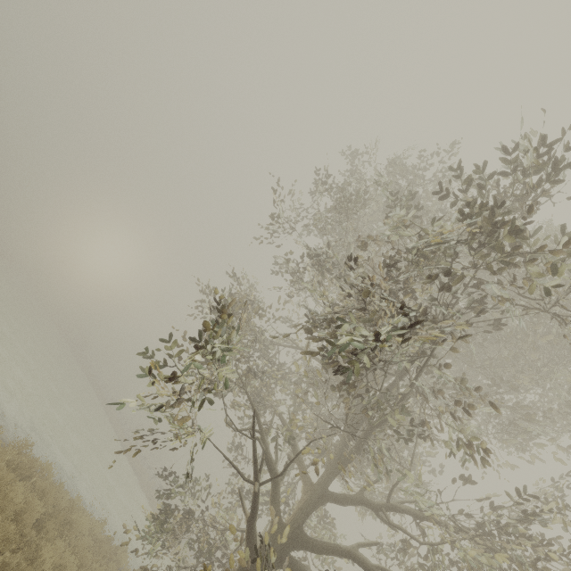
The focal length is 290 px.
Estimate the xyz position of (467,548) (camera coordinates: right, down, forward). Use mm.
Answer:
(2986, 4321, 4695)

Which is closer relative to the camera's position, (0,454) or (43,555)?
(43,555)

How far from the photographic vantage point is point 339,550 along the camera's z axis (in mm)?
5891

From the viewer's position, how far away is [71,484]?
12.3 m

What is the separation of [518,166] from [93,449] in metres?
28.9

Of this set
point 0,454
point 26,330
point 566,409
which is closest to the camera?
point 0,454

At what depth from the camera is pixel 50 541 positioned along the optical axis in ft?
23.3

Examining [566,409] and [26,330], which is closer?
[566,409]

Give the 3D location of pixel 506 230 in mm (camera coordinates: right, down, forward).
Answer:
(2713, -674, 3508)

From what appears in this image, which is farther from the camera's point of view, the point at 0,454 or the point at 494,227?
the point at 0,454

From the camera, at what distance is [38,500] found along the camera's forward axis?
788 centimetres

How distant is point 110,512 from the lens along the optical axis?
49.2ft

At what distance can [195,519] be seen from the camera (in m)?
9.22

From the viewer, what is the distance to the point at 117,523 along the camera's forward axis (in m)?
14.9

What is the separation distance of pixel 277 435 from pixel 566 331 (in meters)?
7.92

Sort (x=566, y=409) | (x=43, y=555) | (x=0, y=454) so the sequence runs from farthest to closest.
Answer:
(x=566, y=409) > (x=0, y=454) > (x=43, y=555)

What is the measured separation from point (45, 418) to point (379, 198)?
19.9 metres

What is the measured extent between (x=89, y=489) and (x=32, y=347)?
18944 mm

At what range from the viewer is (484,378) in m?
10.4
